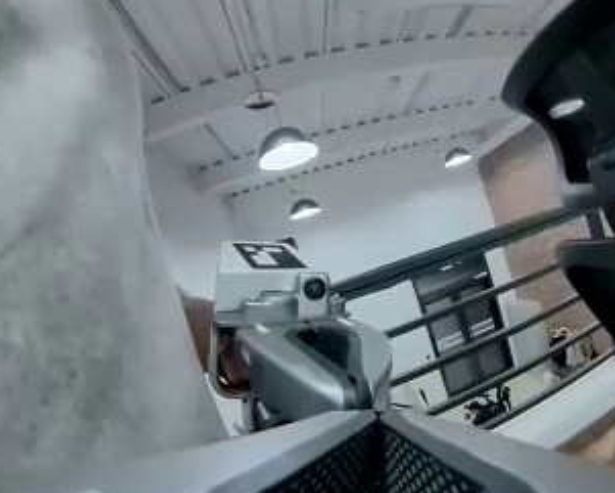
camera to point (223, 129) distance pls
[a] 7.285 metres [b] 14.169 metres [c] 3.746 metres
c
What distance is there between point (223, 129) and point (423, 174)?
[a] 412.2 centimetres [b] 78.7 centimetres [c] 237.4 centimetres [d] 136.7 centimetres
a
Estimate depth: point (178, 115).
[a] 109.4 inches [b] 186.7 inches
a
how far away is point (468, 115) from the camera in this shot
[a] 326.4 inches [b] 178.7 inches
b
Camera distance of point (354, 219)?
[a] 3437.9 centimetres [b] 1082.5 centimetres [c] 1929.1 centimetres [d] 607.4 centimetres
d
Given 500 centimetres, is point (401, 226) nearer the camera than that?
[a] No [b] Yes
a
